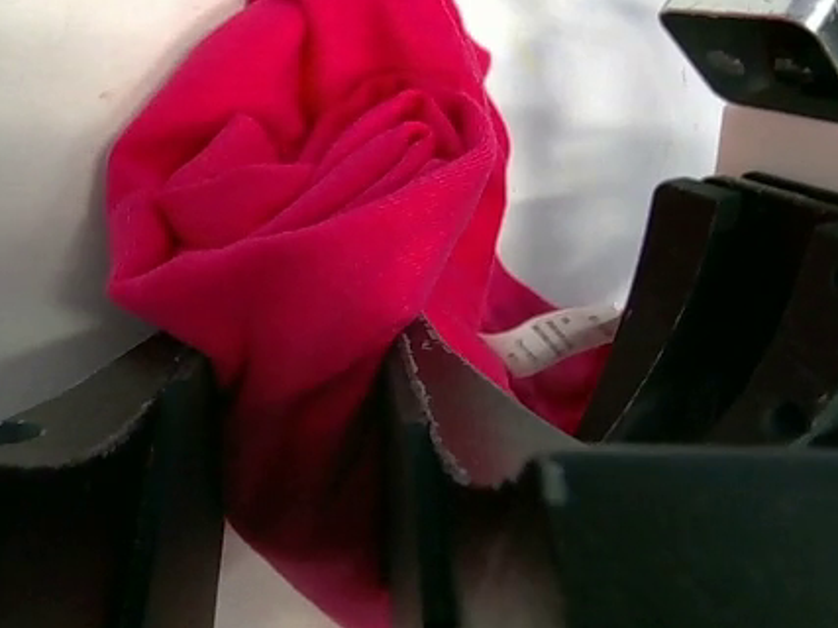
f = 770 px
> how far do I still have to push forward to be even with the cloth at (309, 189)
0.5 centimetres
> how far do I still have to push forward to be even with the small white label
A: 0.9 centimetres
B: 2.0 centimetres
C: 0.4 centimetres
B
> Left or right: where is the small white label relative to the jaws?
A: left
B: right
B
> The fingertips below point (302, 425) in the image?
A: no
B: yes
A
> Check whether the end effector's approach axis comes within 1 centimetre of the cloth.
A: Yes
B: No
B
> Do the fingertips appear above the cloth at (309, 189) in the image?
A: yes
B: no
B
